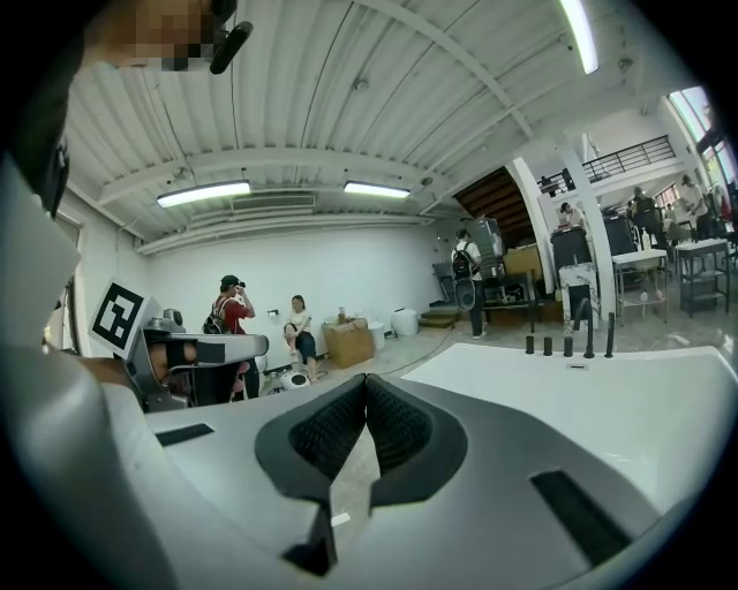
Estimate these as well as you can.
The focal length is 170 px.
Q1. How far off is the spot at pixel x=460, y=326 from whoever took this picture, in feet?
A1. 10.1 ft

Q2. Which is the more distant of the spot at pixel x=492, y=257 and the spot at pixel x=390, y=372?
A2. The spot at pixel x=492, y=257

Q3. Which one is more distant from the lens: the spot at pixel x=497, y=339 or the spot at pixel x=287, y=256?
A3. The spot at pixel x=287, y=256

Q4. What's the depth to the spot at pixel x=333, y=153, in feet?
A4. 6.0 ft

